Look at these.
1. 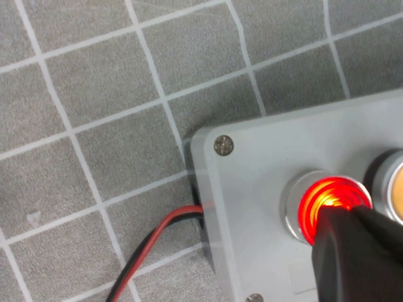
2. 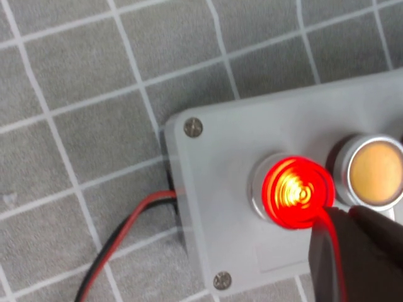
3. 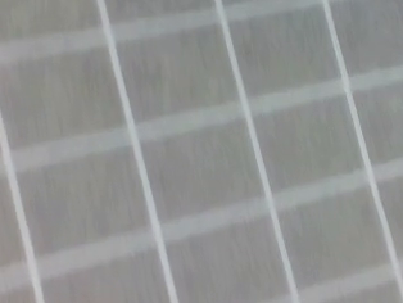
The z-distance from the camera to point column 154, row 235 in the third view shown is 29.9 centimeters.
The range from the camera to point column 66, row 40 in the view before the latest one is 19.1 centimeters.
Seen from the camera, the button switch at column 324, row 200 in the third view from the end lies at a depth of 12.2 centimeters.
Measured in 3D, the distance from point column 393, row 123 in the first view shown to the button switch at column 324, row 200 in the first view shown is 4.3 centimeters.
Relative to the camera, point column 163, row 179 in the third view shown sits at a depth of 30.3 centimeters.
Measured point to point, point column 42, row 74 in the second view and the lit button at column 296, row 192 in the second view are 13.6 centimeters apart.
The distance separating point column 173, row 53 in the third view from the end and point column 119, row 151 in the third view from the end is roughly 5.7 centimeters.
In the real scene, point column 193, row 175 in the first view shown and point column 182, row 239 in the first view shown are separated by 3.4 centimeters, point to point.
